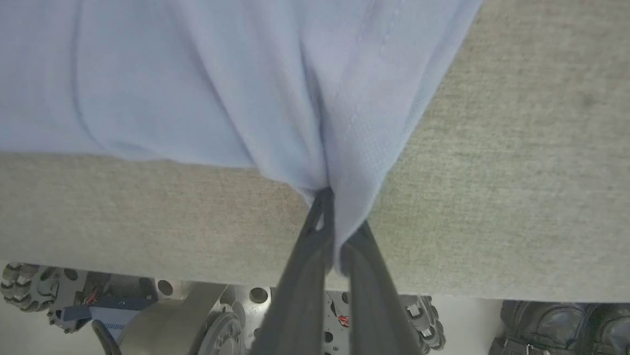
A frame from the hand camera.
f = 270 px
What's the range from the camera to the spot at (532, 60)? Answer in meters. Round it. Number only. 0.08
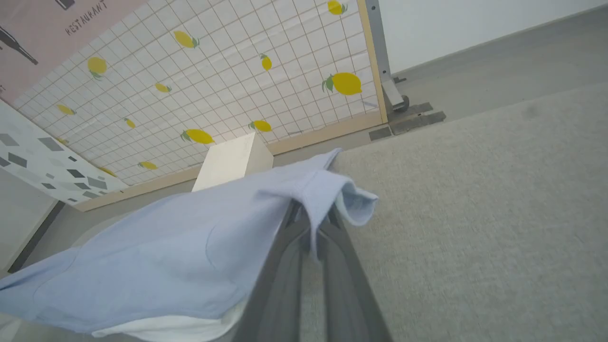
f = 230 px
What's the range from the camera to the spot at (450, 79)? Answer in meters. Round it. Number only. 0.77
